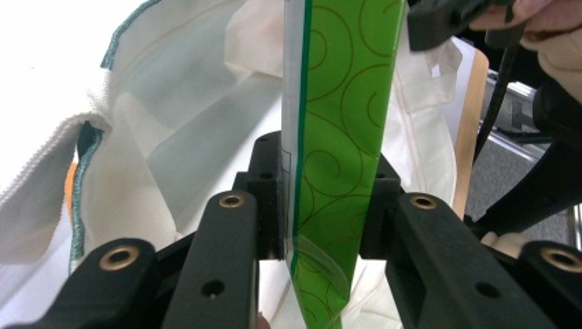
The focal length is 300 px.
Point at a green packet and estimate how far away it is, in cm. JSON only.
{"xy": [341, 30], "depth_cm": 6.2}
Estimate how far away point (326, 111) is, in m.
0.071
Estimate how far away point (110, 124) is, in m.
0.098
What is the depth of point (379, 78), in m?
0.066
